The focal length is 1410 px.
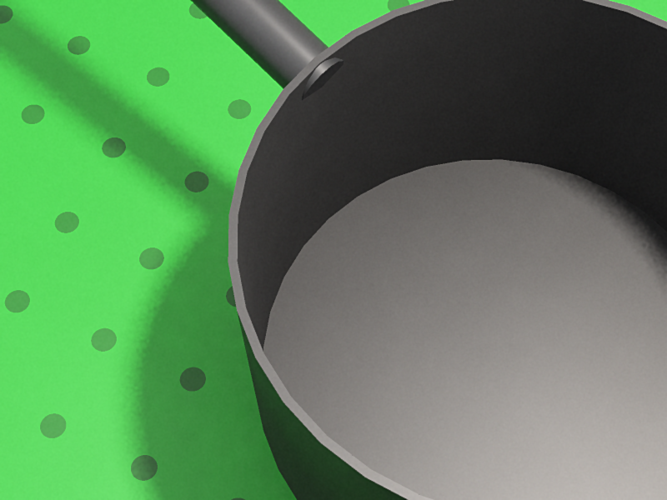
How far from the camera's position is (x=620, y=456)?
1.777ft

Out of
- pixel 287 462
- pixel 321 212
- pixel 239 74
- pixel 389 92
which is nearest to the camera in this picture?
pixel 287 462

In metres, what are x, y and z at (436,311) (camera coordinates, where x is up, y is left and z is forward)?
(-0.025, -0.042, 0.570)

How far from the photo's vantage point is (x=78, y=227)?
59.3 cm

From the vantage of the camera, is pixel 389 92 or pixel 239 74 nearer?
pixel 389 92

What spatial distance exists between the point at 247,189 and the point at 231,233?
2.2cm

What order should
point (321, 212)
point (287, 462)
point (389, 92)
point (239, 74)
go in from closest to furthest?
point (287, 462), point (389, 92), point (321, 212), point (239, 74)

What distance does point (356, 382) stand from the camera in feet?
1.824

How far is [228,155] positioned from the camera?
23.95 inches

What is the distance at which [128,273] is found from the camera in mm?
583

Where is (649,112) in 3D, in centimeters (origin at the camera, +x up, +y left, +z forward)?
(5.3, -12.1, 53.9)

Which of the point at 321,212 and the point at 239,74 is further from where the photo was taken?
the point at 239,74

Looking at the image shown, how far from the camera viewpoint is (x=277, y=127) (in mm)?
489

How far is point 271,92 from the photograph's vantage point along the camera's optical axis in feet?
2.045

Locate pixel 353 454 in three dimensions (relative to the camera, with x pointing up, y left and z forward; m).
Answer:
(-0.079, -0.008, 0.542)

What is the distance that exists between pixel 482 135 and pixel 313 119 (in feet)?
0.321

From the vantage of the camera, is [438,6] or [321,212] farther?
[321,212]

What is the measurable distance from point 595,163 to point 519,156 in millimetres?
33

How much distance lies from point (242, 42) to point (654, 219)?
0.648 feet

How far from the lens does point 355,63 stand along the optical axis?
1.674ft

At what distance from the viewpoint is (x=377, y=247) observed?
583 mm

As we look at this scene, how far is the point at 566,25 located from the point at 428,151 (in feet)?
0.313

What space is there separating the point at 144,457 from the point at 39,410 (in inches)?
1.85
